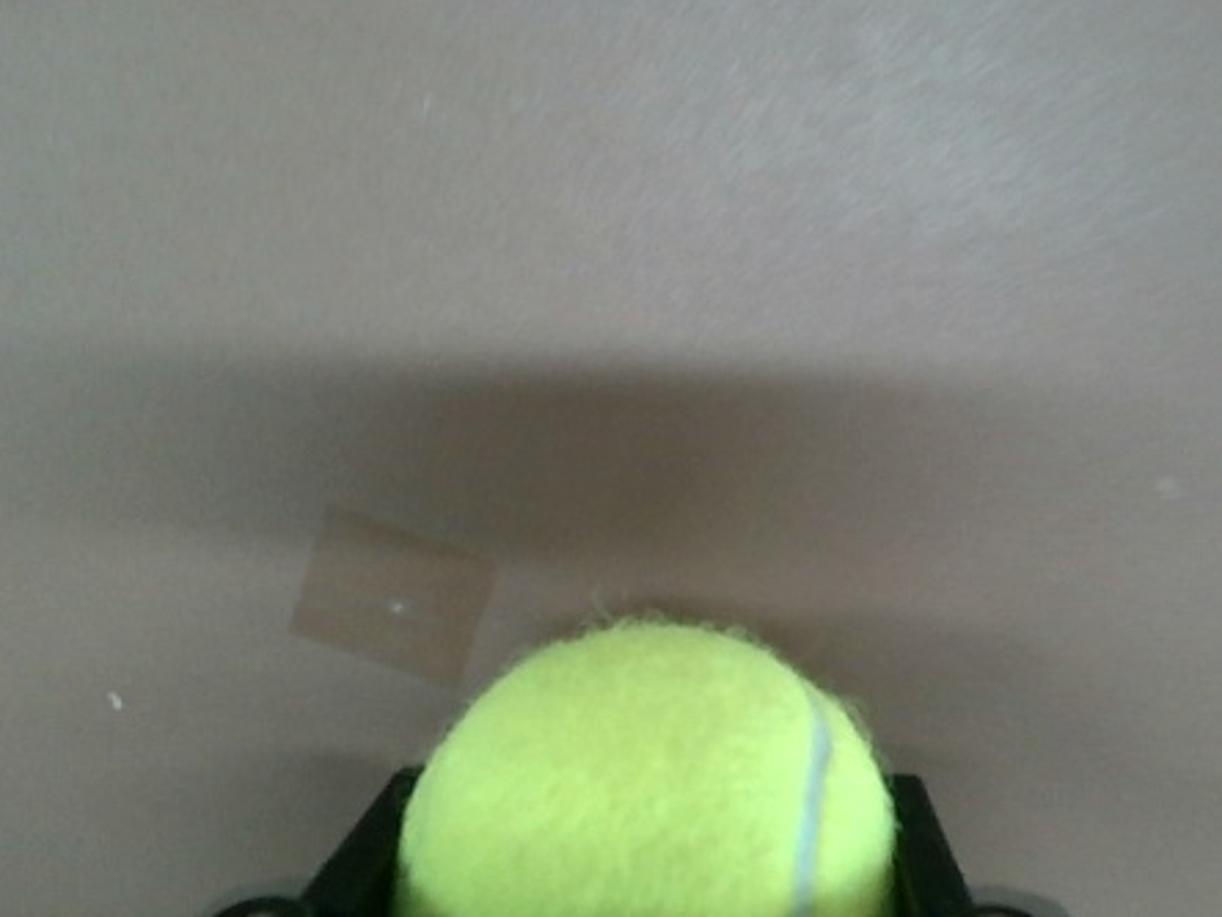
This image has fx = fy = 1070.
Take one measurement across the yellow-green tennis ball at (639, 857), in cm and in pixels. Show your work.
True span ≈ 5.7 cm
Edges: (400, 857), (890, 857)
Apparent span = 890 - 400 = 490 px
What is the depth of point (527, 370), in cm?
17.2
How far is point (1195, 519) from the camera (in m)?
0.176
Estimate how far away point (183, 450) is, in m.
0.173
